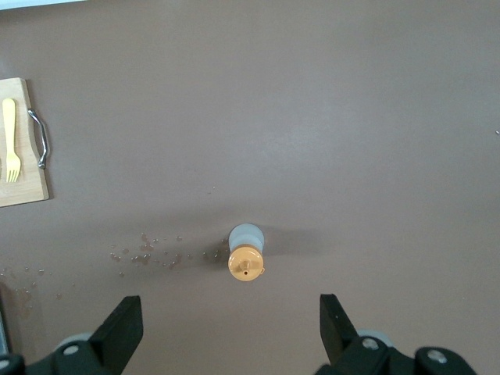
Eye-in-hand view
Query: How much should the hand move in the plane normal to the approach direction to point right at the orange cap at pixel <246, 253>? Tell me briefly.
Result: You'd move 6 mm right and 72 mm down.
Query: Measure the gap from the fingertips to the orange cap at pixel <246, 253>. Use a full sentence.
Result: From the fingertips, the distance to the orange cap at pixel <246, 253> comes to 297 mm.
